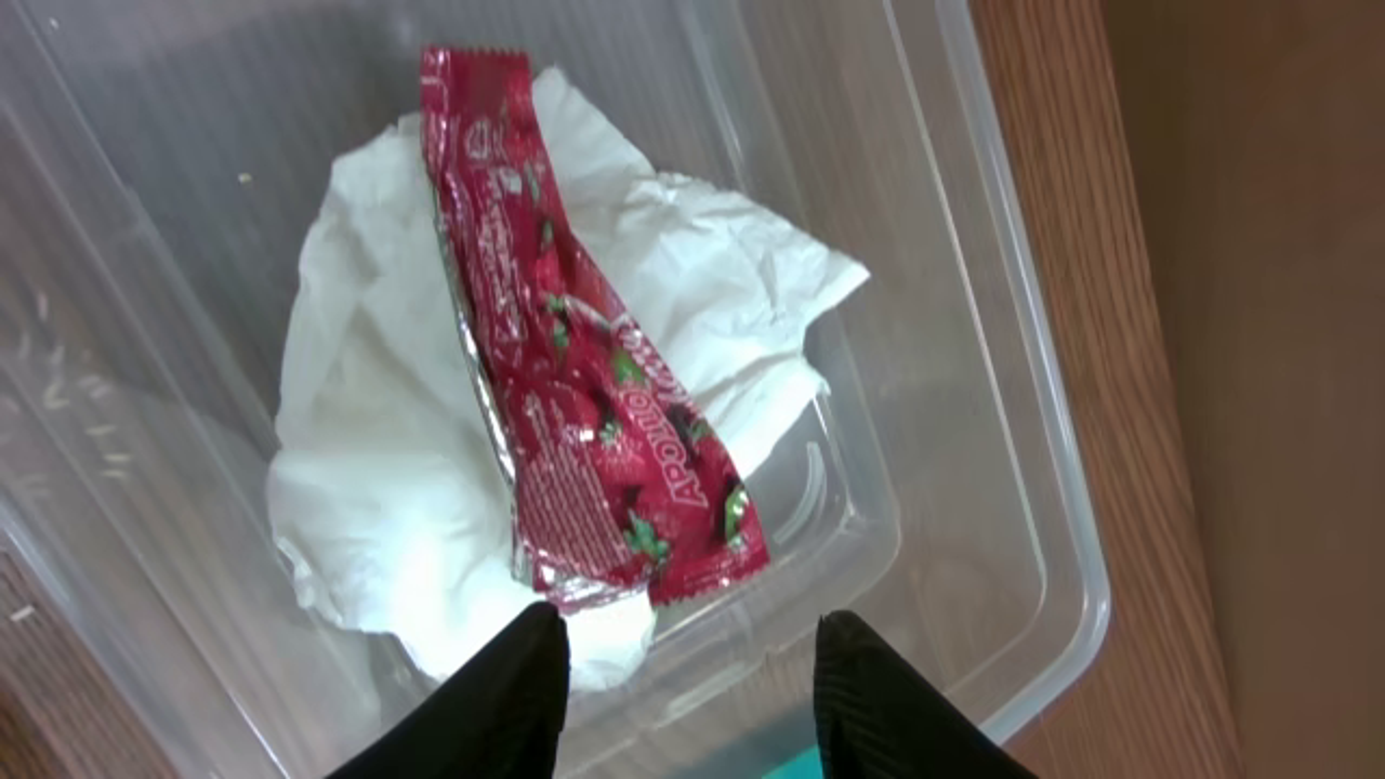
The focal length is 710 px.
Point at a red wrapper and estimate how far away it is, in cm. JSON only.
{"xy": [637, 520], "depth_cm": 17.6}
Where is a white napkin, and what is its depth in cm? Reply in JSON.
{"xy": [386, 487], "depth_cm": 18.0}
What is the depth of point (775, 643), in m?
0.268
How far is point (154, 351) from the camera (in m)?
0.189
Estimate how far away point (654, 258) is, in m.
0.182
